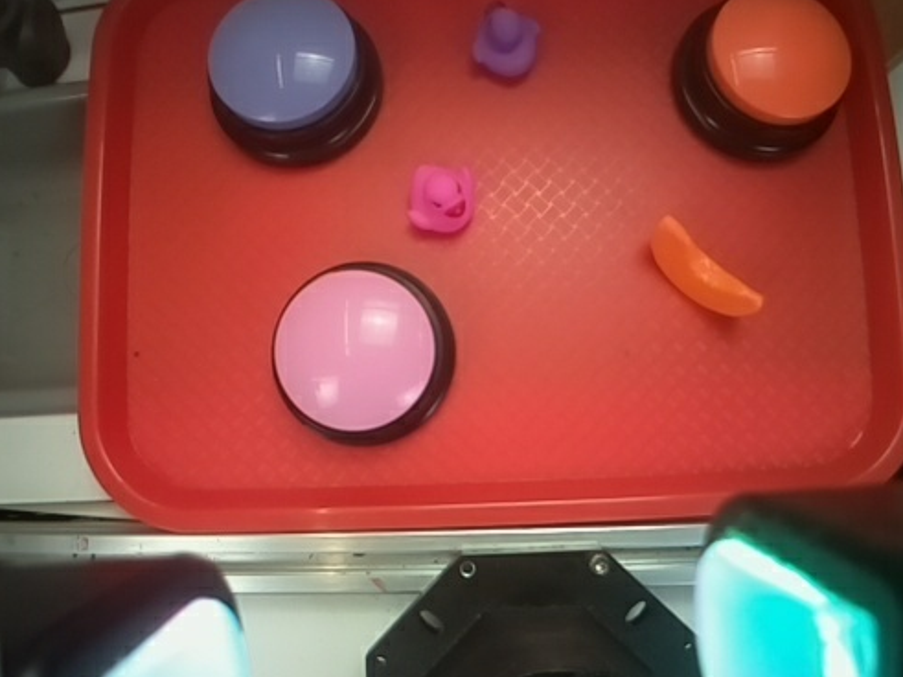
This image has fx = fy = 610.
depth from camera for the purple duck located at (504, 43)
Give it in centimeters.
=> 30.0 centimeters.
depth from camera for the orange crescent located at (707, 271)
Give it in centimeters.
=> 28.8 centimeters.
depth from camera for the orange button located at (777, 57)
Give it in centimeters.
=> 28.1 centimeters.
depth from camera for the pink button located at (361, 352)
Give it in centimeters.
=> 27.1 centimeters.
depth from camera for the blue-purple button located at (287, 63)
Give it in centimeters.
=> 27.8 centimeters.
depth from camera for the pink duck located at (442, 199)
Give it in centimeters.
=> 28.6 centimeters.
